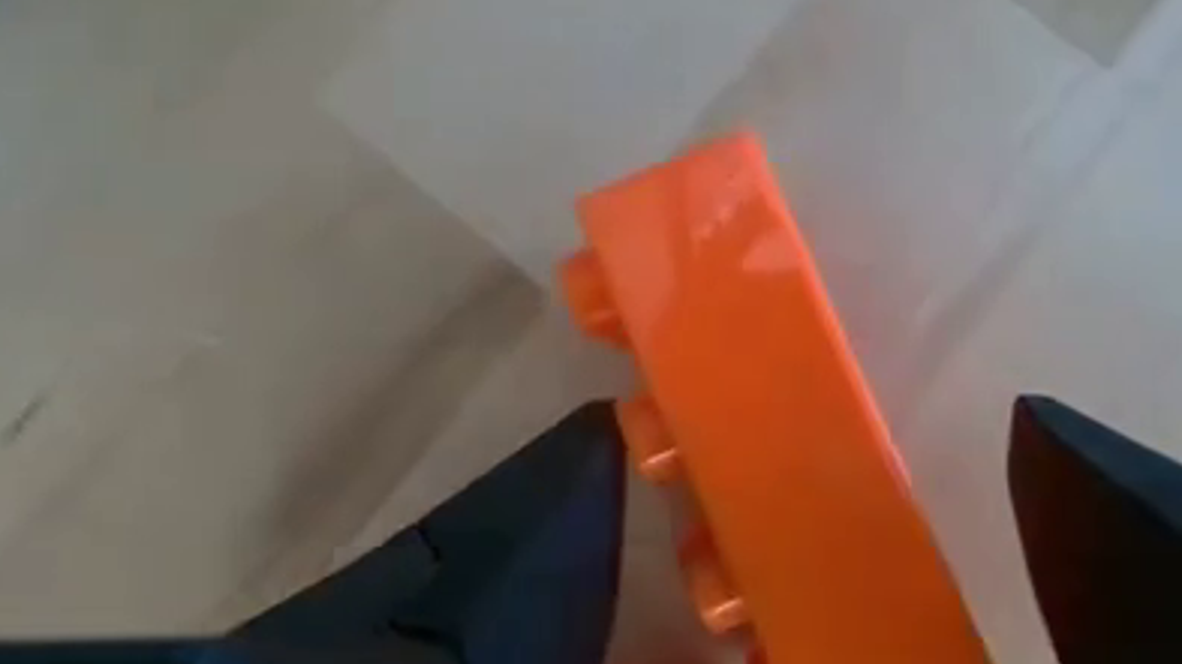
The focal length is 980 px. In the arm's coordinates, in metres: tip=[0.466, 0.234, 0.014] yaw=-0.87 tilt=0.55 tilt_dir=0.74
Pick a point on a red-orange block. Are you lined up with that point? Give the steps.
Red-orange block: pixel (789, 515)
Where the gripper would land: (828, 438)
Offset right in the image: about -0.005 m
Offset up in the image: about -0.008 m
Image right, in the arm's axes = (cos(yaw), sin(yaw)) = (cos(-0.87), sin(-0.87)) = (0.645, -0.764)
Image up, in the arm's axes = (-sin(yaw), cos(yaw)) = (0.764, 0.645)
Move = offset right * image right + offset up * image up = -0.005 * (0.645, -0.764) + (-0.008) * (0.764, 0.645) = (-0.009, -0.001) m
New position = tip + move = (0.466, 0.234) + (-0.009, -0.001) = (0.457, 0.233) m
Distance to move = sqrt((-0.009)^2 + (-0.001)^2) = 0.009 m
Lined up (within 0.02 m)? 0.009 < 0.02, so yes
